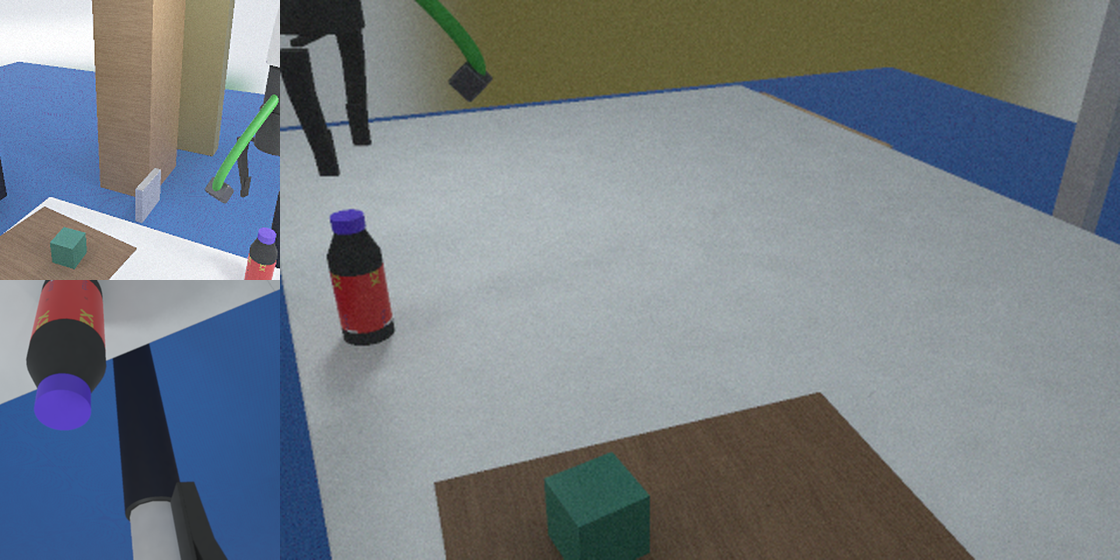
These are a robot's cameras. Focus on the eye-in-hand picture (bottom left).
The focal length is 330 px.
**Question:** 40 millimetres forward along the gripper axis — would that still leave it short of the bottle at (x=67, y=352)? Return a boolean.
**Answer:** true

